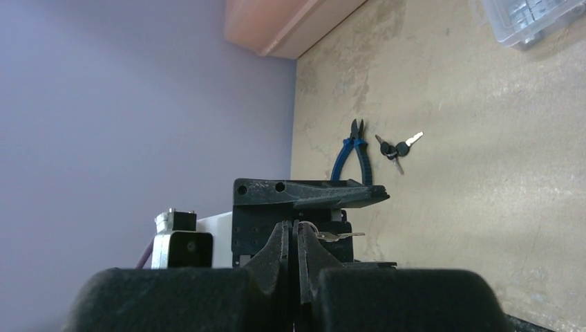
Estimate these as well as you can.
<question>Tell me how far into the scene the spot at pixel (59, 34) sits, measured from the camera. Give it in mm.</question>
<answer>It's about 622 mm away.</answer>
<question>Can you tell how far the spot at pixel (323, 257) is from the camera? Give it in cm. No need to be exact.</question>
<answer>Depth: 9 cm.</answer>
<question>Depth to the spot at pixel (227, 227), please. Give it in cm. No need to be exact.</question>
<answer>Depth: 25 cm.</answer>
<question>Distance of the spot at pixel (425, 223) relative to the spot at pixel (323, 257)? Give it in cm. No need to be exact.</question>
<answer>About 40 cm, straight-line.</answer>
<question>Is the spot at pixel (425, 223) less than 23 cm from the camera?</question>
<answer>No</answer>
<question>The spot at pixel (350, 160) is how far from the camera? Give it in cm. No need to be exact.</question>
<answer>That's 61 cm.</answer>
